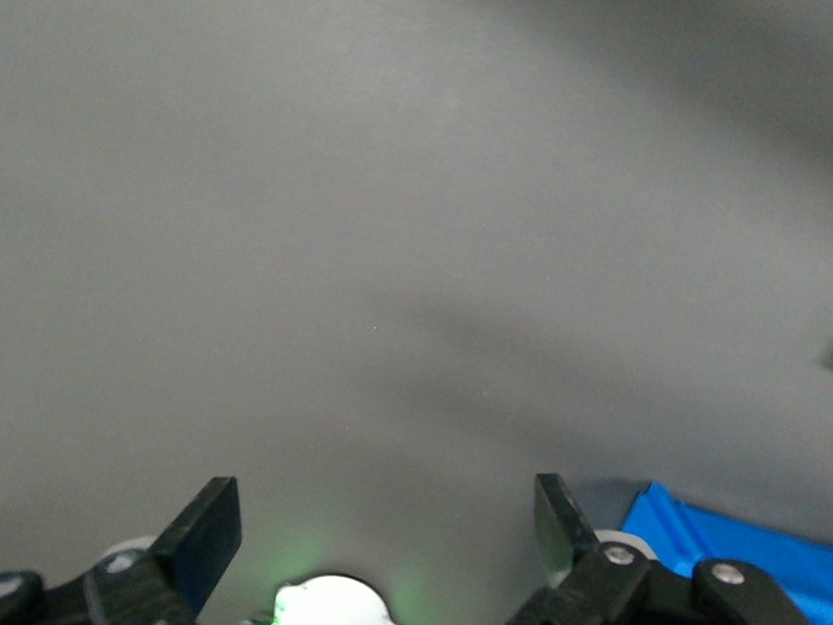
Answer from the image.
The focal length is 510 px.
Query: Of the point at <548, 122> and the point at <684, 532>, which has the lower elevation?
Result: It's the point at <548, 122>.
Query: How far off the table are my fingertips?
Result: The drop is 44.2 centimeters.
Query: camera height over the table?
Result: It's 58.0 centimeters up.
